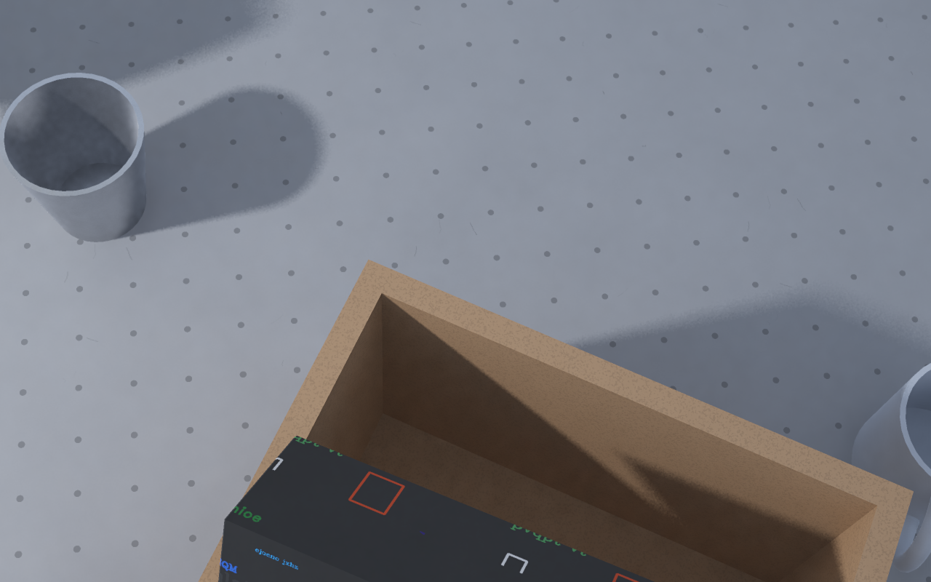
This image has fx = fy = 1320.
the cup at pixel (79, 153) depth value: 79.0 cm
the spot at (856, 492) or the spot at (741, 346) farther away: The spot at (741, 346)
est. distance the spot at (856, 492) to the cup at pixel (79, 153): 48.6 cm
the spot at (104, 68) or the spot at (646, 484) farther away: The spot at (104, 68)
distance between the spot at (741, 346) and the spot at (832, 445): 7.6 cm
